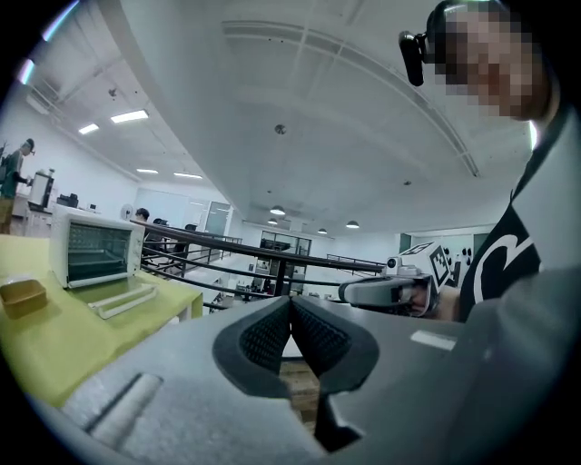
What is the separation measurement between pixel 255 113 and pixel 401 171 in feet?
10.460

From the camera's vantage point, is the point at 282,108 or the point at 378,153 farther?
the point at 378,153

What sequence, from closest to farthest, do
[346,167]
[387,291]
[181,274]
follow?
[387,291]
[181,274]
[346,167]

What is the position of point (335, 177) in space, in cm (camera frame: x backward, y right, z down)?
(-318.4, 111.3, -132.0)

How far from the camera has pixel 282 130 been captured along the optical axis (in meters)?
2.154

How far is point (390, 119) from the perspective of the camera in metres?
1.551

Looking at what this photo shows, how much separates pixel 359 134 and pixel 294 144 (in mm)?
1221

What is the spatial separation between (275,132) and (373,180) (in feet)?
8.214

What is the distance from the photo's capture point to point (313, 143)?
2.351m

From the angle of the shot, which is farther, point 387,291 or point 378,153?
point 378,153

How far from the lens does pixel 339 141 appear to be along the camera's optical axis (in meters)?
2.206

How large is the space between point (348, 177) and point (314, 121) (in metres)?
1.633

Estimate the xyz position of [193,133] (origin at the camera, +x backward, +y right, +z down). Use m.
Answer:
(-1.494, -1.398, -1.404)

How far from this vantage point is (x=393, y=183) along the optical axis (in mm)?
2860

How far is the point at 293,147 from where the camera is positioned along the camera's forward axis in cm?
251.7

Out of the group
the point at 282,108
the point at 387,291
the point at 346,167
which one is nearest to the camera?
the point at 387,291

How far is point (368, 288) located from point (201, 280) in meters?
3.468

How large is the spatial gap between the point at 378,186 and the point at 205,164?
399.9 centimetres

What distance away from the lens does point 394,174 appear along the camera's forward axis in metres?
2.594

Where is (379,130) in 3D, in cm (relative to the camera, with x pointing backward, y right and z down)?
(-178.3, 152.6, -171.8)

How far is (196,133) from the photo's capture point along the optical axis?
1.519 meters

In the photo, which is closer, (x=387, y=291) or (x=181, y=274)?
(x=387, y=291)

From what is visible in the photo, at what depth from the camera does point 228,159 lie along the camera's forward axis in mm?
2673
